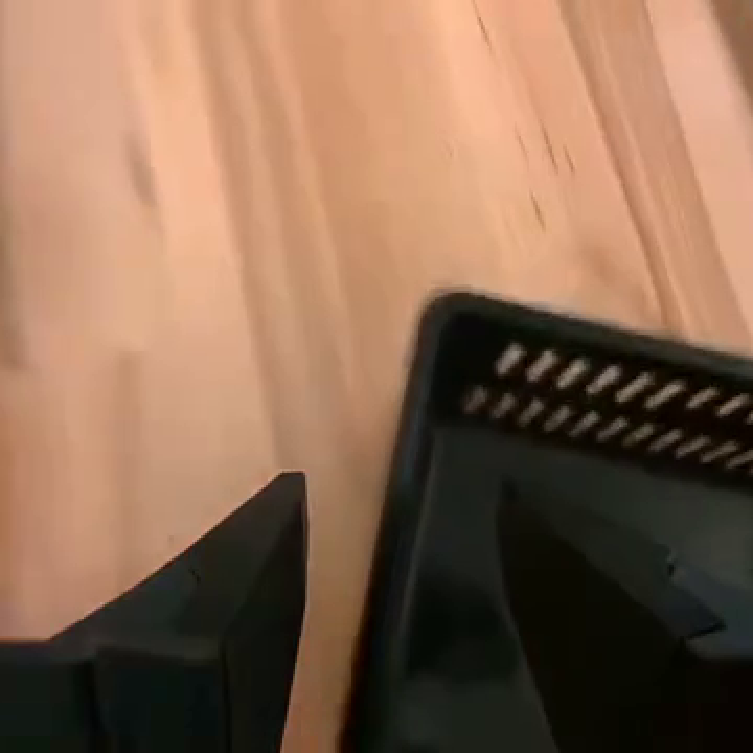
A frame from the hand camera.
Along the approach direction, how far is the black basket at (749,459) past the fingertips? Answer: 2.2 inches.
You're trying to reach the black basket at (749,459). Move left or right? Answer: Right.
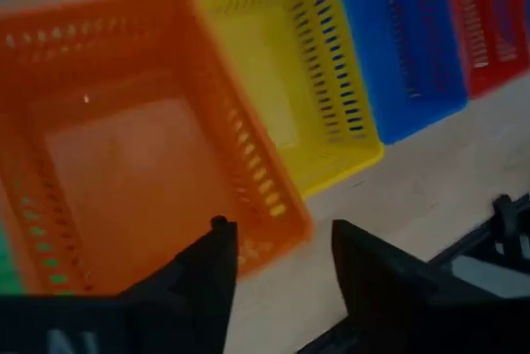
Along the approach direction, how far is the blue basket at (402,29) past the fingertips? Answer: 9.7 inches.
You're trying to reach the orange basket at (126,151). Move left or right? Answer: Left.
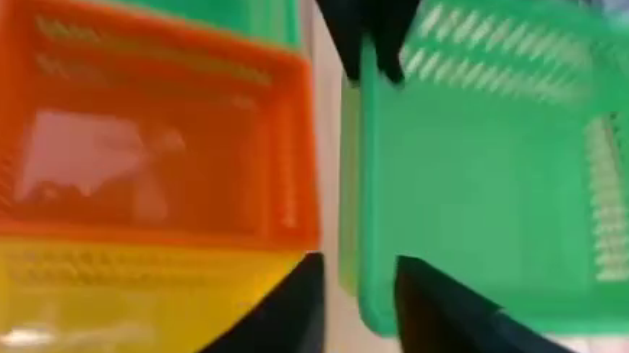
Along the approach direction, how far is the green basket at (537,165) past the fingertips? Answer: 5.2 inches.
You're trying to reach the yellow basket at (45,304). Move left or right? Answer: Left.
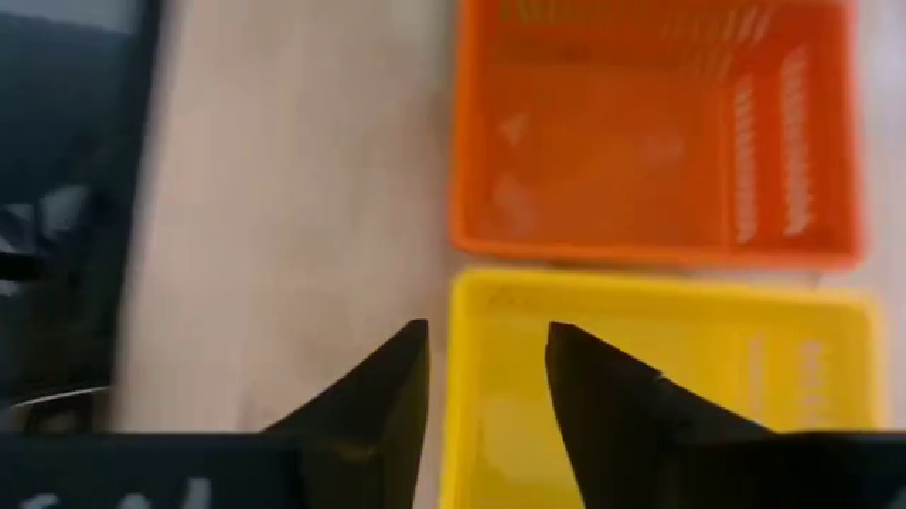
Along the approach direction, how far is the yellow basket at (769,351) past the fingertips? Answer: 3.1 inches.
You're trying to reach the yellow basket at (769,351). Move left or right? Answer: Right.
